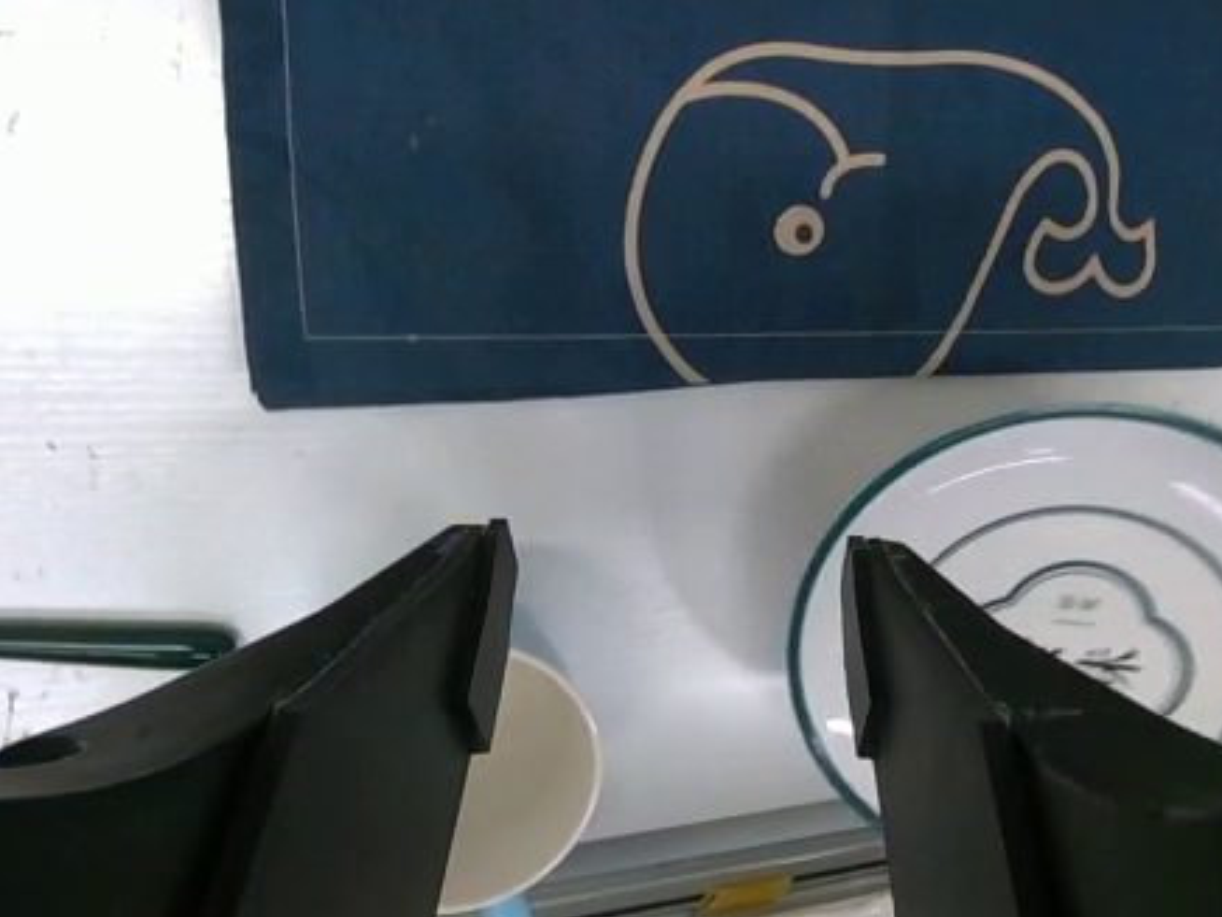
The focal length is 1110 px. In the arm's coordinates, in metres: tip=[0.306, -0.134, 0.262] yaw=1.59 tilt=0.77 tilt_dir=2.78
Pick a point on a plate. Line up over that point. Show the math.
Plate: pixel (1142, 542)
Where the gripper would land: (454, 361)
Error right in the picture: about 0.204 m
Error up in the picture: about -0.054 m
Picture right, in the arm's axes = (cos(yaw), sin(yaw)) = (cos(1.59), sin(1.59)) = (-0.019, 1.000)
Picture up, in the arm's axes = (-sin(yaw), cos(yaw)) = (-1.000, -0.019)
Move = error right * picture right + error up * picture up = 0.204 * (-0.019, 1.000) + (-0.054) * (-1.000, -0.019) = (0.050, 0.205) m
Goal = tip + move = (0.306, -0.134) + (0.050, 0.205) = (0.356, 0.071) m
Length of the move = sqrt(0.050^2 + 0.205^2) = 0.211 m
Lined up before the move (within 0.02 m)? 0.211 >= 0.02, so no
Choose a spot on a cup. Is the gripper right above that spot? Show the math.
Cup: pixel (536, 780)
Where the gripper would land: (454, 361)
Error right in the picture: about 0.011 m
Error up in the picture: about -0.119 m
Picture right, in the arm's axes = (cos(yaw), sin(yaw)) = (cos(1.59), sin(1.59)) = (-0.019, 1.000)
Picture up, in the arm's axes = (-sin(yaw), cos(yaw)) = (-1.000, -0.019)
Move = error right * picture right + error up * picture up = 0.011 * (-0.019, 1.000) + (-0.119) * (-1.000, -0.019) = (0.119, 0.013) m
Goal = tip + move = (0.306, -0.134) + (0.119, 0.013) = (0.425, -0.121) m
Length of the move = sqrt(0.119^2 + 0.013^2) = 0.120 m
Lined up (within 0.02 m)? 0.120 >= 0.02, so no
